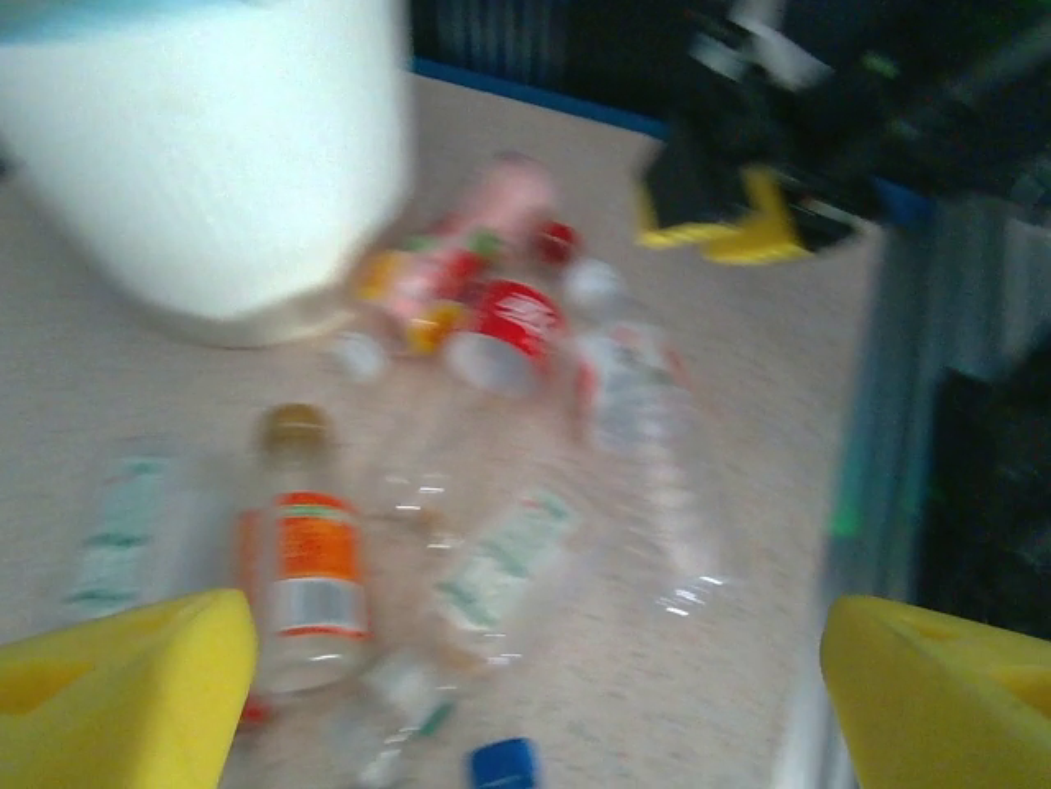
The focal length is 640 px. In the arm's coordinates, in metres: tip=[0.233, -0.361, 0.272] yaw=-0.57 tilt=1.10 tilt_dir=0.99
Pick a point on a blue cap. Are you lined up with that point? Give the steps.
Blue cap: pixel (501, 761)
Going straight down, the gripper lands at: (519, 776)
Gap right in the picture ≈ -0.008 m
Gap up in the picture ≈ 0.005 m
Picture right, in the arm's axes = (cos(yaw), sin(yaw)) = (cos(-0.57), sin(-0.57)) = (0.842, -0.540)
Picture up, in the arm's axes = (-sin(yaw), cos(yaw)) = (0.540, 0.842)
Move = gap right × picture right + gap up × picture up = -0.008 × (0.842, -0.540) + 0.005 × (0.540, 0.842) = (-0.004, 0.009) m
Target = tip + move = (0.233, -0.361) + (-0.004, 0.009) = (0.229, -0.352) m
Distance to move = √((-0.004)² + 0.009²) = 0.010 m
Lined up (within 0.02 m)? 0.010 < 0.02, so yes
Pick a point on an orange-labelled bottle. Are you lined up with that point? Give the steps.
Orange-labelled bottle: pixel (304, 567)
Going straight down, the gripper lands at: (519, 776)
Gap right in the picture ≈ -0.101 m
Gap up in the picture ≈ 0.079 m
Picture right, in the arm's axes = (cos(yaw), sin(yaw)) = (cos(-0.57), sin(-0.57)) = (0.842, -0.540)
Picture up, in the arm's axes = (-sin(yaw), cos(yaw)) = (0.540, 0.842)
Move = gap right × picture right + gap up × picture up = -0.101 × (0.842, -0.540) + 0.079 × (0.540, 0.842) = (-0.042, 0.121) m
Target = tip + move = (0.233, -0.361) + (-0.042, 0.121) = (0.191, -0.240) m
Distance to move = √((-0.042)² + 0.121²) = 0.128 m
Lined up (within 0.02 m)? 0.128 ≥ 0.02, so no
